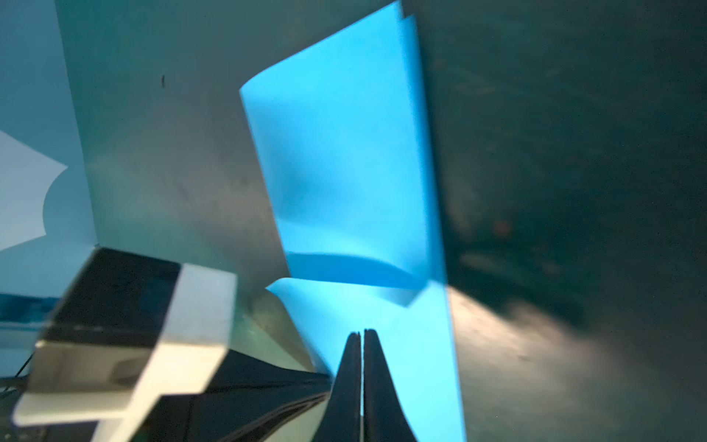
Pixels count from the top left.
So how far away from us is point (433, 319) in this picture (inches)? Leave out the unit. 4.7
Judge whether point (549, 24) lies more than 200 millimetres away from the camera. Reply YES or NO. NO.
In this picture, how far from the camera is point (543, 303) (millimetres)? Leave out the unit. 92
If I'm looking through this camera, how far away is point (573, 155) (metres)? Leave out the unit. 0.080
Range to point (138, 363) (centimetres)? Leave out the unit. 7.0
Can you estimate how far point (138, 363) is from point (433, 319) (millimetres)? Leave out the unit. 110
